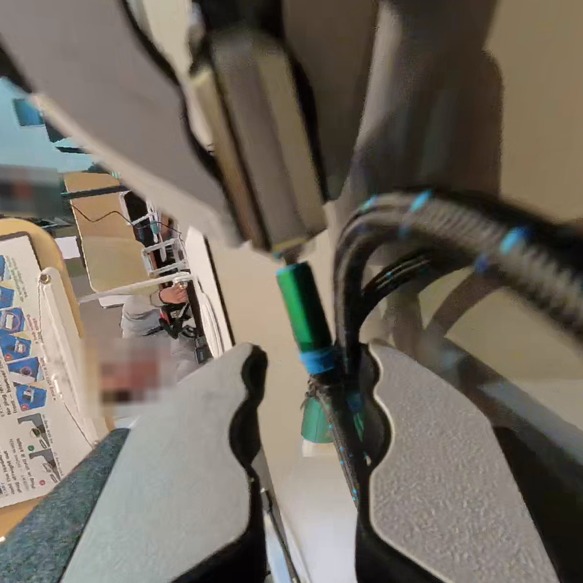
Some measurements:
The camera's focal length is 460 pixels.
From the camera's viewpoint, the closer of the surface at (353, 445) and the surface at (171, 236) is the surface at (353, 445).
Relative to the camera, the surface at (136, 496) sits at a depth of 7.4 centimeters.
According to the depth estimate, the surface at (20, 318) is 52.4 centimeters from the camera.
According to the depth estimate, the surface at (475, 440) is 8.4 centimeters from the camera.
